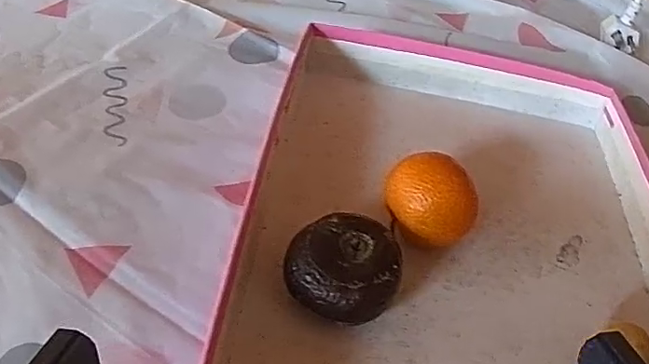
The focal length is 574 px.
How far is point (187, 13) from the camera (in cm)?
35.1
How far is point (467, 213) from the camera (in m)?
0.219
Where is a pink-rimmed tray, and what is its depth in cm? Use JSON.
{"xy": [240, 253], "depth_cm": 19.3}
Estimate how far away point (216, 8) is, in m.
0.367
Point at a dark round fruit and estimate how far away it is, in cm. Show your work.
Pixel: (342, 267)
Endpoints: (292, 239), (395, 293)
Span in pixels = √((395 − 292)² + (293 − 239)²) = 116 px
Physical span ≈ 4.1 cm
Depth = focal length × physical span / span in pixels = 574 × 4.1 / 116 = 20.3 cm
